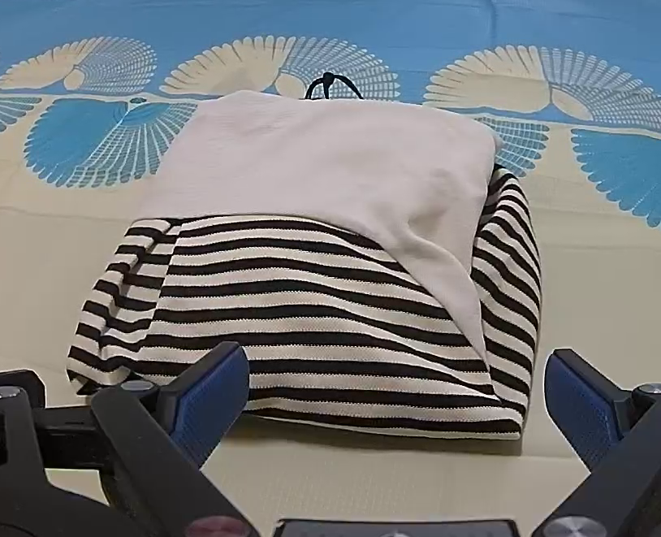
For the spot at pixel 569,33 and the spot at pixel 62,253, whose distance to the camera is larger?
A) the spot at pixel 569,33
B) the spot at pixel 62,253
A)
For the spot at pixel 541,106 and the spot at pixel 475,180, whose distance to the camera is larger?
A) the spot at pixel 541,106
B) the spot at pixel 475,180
A)
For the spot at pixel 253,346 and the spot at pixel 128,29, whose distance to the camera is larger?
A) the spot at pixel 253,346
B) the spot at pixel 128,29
B)
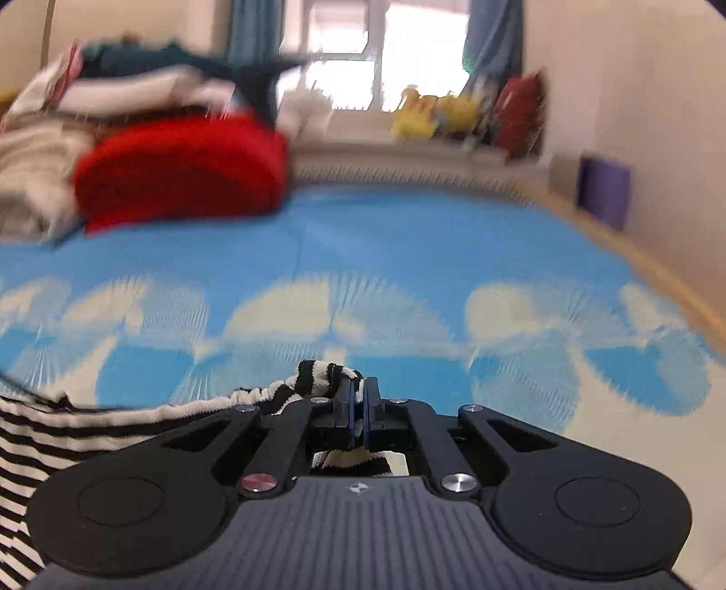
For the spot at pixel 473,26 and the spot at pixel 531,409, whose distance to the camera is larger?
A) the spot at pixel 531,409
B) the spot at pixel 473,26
B)
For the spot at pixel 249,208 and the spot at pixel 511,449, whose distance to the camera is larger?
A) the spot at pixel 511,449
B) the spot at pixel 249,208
B)
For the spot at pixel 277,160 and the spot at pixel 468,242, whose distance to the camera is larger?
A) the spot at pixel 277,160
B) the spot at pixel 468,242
A)
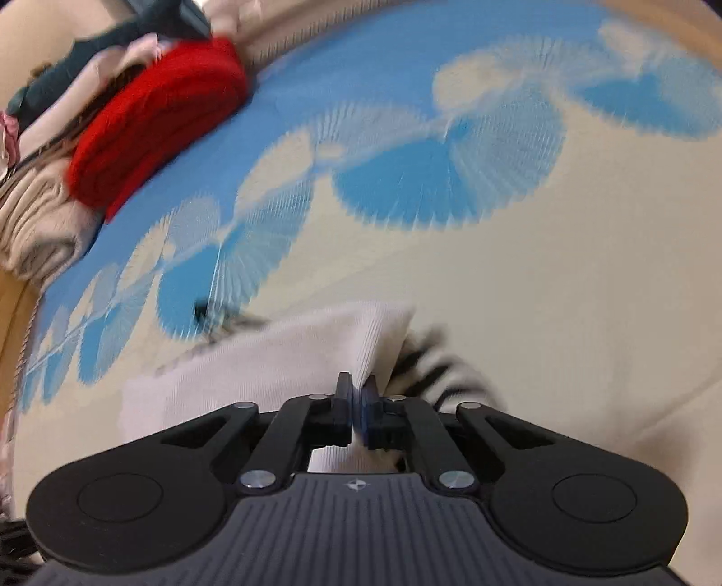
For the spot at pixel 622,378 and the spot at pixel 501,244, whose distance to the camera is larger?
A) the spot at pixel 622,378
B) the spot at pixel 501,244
B)
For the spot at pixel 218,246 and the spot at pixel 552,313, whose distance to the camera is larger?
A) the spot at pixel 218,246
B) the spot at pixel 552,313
A)
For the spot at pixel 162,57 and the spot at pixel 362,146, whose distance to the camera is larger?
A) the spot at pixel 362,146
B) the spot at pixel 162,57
B)
